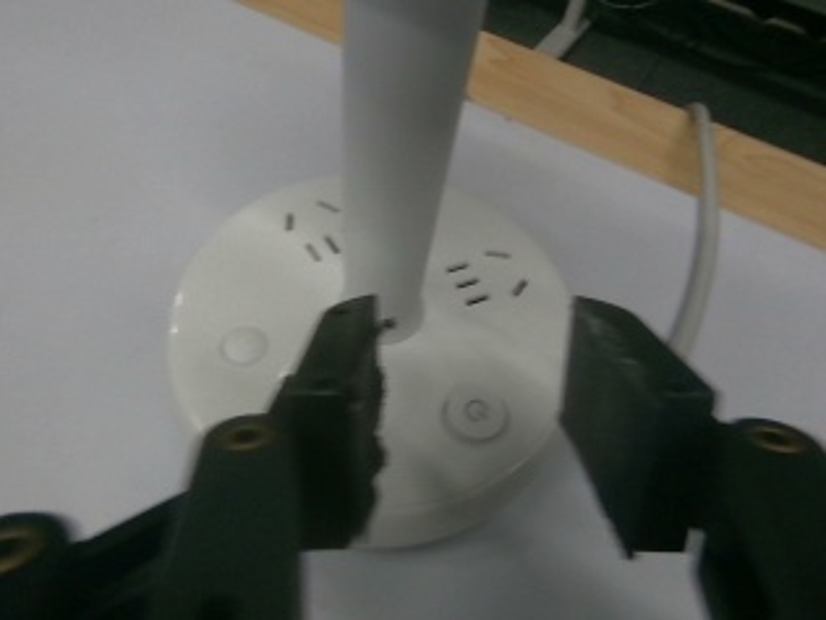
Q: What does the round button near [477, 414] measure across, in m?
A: Maybe 0.016 meters.
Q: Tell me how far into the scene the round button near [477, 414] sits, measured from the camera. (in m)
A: Somewhere near 0.144 meters.
